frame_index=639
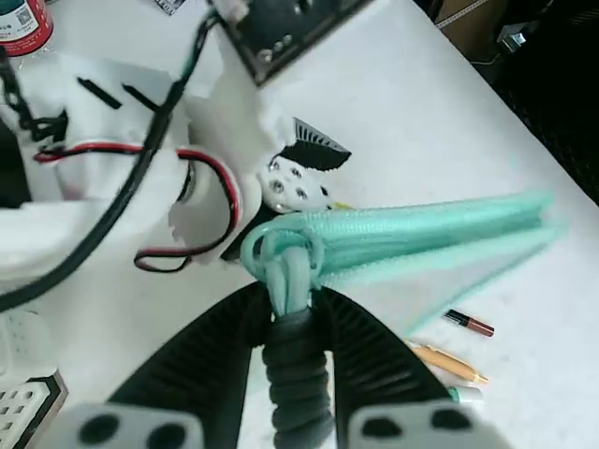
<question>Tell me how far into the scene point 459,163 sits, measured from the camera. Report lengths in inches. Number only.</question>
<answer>17.3</answer>
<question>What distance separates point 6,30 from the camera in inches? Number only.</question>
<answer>12.9</answer>
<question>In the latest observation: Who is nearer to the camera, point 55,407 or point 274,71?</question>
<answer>point 274,71</answer>
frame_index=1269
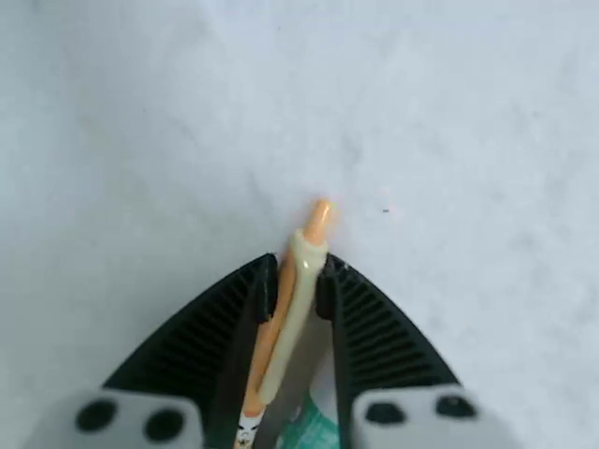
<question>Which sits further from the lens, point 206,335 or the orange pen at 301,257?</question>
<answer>orange pen at 301,257</answer>
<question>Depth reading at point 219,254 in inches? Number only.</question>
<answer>5.5</answer>
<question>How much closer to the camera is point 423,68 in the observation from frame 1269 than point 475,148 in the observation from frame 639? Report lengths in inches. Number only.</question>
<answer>13.0</answer>
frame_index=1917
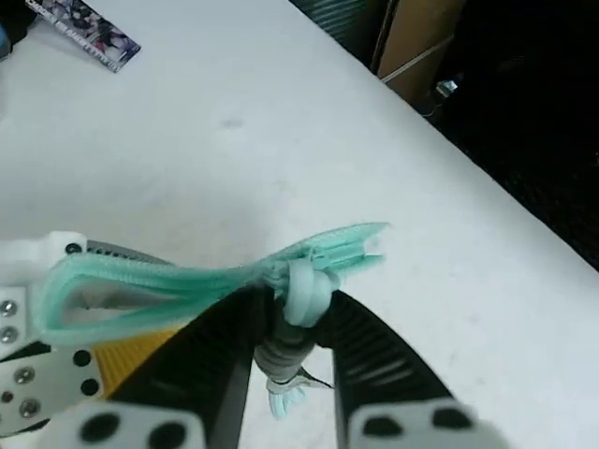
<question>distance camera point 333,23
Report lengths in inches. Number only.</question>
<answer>44.7</answer>
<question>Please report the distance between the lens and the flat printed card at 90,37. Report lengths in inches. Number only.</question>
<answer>17.4</answer>
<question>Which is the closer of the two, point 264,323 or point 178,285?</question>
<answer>point 264,323</answer>
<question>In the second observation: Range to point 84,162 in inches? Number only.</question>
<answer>5.6</answer>
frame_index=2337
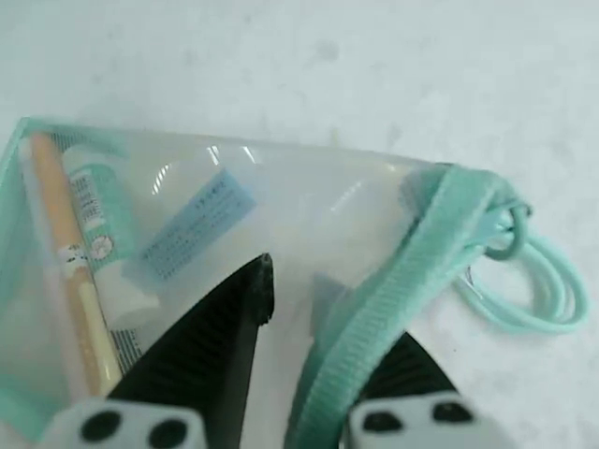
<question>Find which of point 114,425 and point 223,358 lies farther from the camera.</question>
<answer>point 223,358</answer>
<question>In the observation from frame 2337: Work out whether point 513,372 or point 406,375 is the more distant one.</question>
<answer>point 513,372</answer>
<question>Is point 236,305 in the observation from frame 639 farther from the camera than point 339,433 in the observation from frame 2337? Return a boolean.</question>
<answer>True</answer>
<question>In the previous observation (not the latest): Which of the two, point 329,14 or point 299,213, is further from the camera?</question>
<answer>point 329,14</answer>
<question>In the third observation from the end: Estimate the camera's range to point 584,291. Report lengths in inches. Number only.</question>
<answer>4.9</answer>
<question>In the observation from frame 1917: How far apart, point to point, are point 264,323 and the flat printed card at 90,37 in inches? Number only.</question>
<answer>17.3</answer>
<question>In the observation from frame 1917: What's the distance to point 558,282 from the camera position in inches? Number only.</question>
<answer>17.1</answer>
